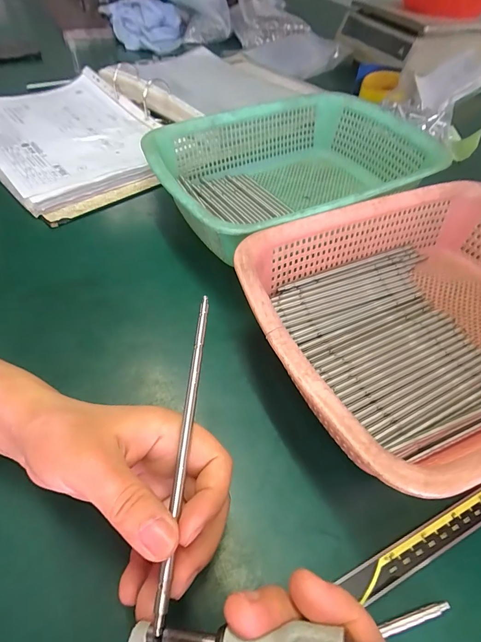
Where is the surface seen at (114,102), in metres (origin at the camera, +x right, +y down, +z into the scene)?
(-0.198, -0.341, 0.549)

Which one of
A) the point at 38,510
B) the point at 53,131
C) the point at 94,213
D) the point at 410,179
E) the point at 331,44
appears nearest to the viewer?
the point at 38,510

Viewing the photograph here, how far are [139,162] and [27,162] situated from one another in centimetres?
13.4

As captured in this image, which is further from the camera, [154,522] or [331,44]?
[331,44]

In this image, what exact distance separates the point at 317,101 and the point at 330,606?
1.720 ft

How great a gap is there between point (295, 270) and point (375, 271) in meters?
0.084

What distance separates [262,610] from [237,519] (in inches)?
3.81

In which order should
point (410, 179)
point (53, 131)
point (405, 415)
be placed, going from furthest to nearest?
1. point (53, 131)
2. point (410, 179)
3. point (405, 415)

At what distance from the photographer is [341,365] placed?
276 mm

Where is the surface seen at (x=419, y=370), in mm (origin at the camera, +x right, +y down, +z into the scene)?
(141, 39, 277)

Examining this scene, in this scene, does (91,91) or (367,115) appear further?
(91,91)

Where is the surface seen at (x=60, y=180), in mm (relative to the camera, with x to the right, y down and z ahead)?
(-214, -167, 416)

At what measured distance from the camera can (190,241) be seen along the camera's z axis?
40.3cm

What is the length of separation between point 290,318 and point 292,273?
0.047 m

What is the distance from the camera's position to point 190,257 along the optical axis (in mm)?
387

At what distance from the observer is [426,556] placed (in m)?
0.208

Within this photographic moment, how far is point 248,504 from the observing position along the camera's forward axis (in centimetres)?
22.7

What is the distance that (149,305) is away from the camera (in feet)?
1.114

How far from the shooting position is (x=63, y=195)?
405 mm

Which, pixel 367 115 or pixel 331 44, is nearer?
pixel 367 115

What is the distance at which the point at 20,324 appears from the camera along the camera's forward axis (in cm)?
31.5

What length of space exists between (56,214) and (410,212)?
1.244 ft

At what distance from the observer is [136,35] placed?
79.7 cm
